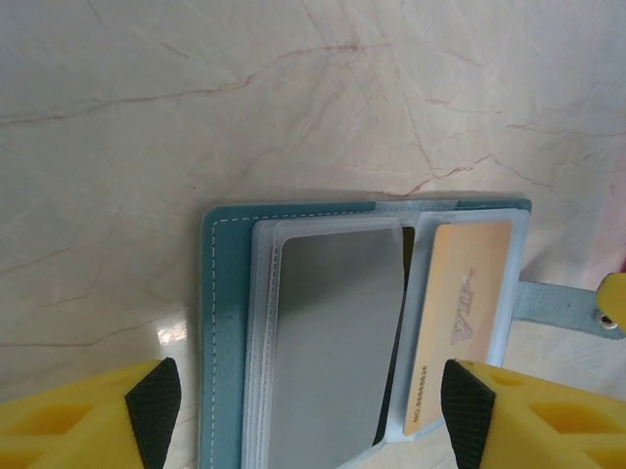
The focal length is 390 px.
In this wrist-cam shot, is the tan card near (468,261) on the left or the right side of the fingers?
Right.
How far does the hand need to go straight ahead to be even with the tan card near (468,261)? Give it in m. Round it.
Roughly 0.06 metres ahead of the tips.
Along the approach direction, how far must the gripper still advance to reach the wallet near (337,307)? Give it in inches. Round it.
Approx. 1 inch.
